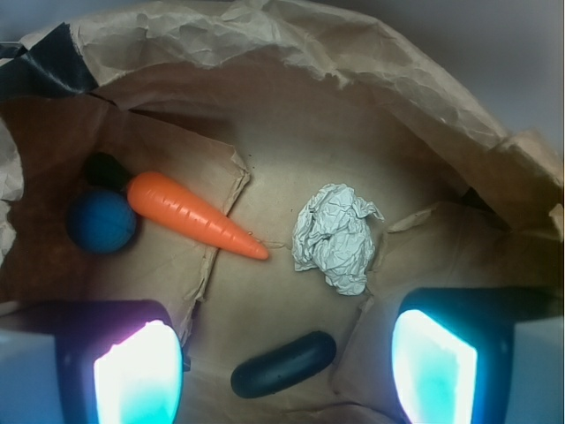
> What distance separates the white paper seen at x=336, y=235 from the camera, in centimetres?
I'd say 16.1 cm.
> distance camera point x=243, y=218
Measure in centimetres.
19.5 cm, roughly.
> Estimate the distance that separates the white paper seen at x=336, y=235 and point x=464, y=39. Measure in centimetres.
The distance is about 16.8 cm.
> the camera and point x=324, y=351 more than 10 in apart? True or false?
false
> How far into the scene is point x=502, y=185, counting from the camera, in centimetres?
The depth is 10.3 cm.
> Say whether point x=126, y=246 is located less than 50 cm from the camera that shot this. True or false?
true
